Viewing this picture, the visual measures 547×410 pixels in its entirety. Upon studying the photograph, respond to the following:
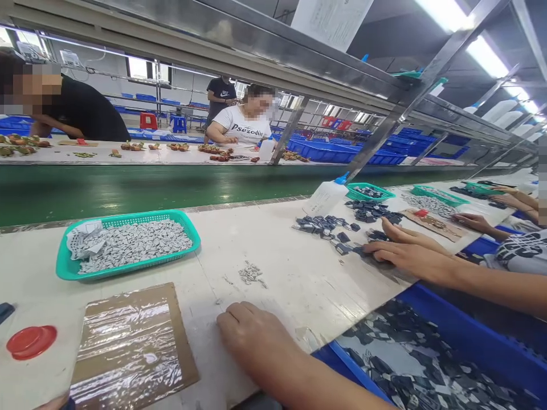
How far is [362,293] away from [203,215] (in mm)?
418

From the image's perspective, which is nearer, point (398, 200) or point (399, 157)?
point (398, 200)

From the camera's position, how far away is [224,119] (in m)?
1.263

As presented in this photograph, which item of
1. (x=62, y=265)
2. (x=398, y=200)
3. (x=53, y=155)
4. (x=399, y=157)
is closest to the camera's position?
(x=62, y=265)

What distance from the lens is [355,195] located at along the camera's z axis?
2.877ft

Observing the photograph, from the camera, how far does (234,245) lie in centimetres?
41.7

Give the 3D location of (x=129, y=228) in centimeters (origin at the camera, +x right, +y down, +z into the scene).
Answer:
(-30.0, 6.7, 31.8)

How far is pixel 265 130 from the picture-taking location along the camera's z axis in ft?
4.887

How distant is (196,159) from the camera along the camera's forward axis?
2.831 feet

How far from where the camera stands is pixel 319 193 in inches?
23.71

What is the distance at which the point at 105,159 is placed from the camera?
23.69 inches

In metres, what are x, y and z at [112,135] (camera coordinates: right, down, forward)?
(-0.922, -0.540, 0.825)

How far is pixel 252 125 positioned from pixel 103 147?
105.7 centimetres

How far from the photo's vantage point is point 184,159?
2.768ft

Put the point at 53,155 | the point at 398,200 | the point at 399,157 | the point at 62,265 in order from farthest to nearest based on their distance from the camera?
the point at 399,157, the point at 398,200, the point at 53,155, the point at 62,265

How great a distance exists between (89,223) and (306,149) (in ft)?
4.948

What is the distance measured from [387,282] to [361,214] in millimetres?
324

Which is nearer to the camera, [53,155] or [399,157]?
[53,155]

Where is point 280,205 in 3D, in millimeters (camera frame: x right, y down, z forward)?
(19, 3, 654)

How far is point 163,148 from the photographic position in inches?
35.37

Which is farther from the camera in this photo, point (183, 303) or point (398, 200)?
point (398, 200)

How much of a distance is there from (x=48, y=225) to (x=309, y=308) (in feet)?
1.866

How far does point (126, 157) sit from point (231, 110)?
94.7 cm
